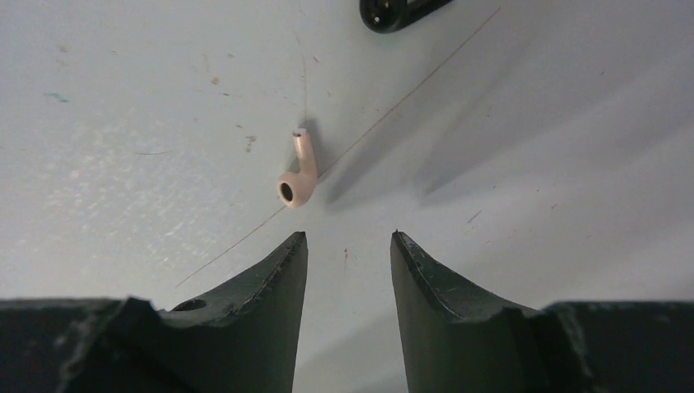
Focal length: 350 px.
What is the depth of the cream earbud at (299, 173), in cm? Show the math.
Actual span ≈ 2.9 cm
Endpoints: (289, 207), (310, 140)
Apparent span = √((310 − 289)² + (207 − 140)²) = 70 px
Depth = focal length × actual span ÷ apparent span = 350 × 2.9 ÷ 70 = 14.5 cm
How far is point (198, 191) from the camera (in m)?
0.15
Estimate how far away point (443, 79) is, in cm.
13.0
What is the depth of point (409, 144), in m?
0.14
